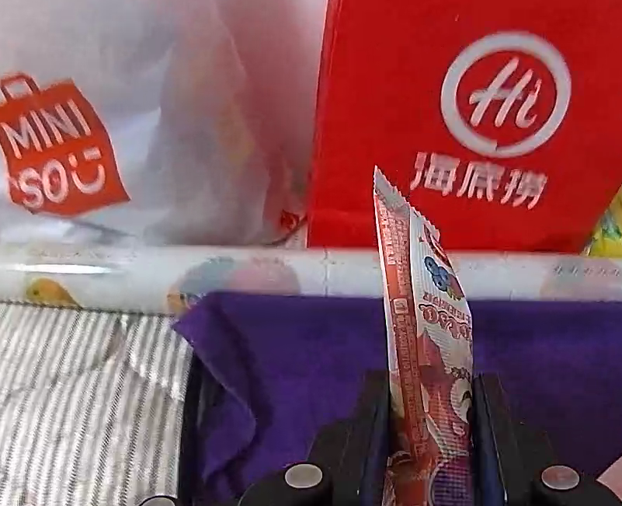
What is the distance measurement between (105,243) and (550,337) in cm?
31.5

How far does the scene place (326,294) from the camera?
0.957 feet

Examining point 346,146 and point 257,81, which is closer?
point 346,146

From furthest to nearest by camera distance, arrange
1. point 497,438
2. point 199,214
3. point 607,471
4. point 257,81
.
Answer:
1. point 257,81
2. point 199,214
3. point 607,471
4. point 497,438

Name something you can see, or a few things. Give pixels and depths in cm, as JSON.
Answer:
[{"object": "purple cloth", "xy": [577, 357], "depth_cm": 29.7}, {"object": "red snack stick", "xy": [429, 396], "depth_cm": 9.7}]

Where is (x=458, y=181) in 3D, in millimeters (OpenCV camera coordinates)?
(100, -50, 315)

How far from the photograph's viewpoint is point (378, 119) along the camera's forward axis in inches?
11.45

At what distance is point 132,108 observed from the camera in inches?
9.63

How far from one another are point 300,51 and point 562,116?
0.682ft

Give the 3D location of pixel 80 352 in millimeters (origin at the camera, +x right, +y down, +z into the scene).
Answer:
(-156, 62, 286)

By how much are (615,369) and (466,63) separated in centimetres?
24.0

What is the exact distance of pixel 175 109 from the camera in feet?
0.83

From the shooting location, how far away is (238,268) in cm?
29.1

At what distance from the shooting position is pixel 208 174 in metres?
0.30

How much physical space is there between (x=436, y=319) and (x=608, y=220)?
35.1 centimetres

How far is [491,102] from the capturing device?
274mm

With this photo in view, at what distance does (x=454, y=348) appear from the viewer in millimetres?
109

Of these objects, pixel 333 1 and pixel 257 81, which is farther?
pixel 257 81
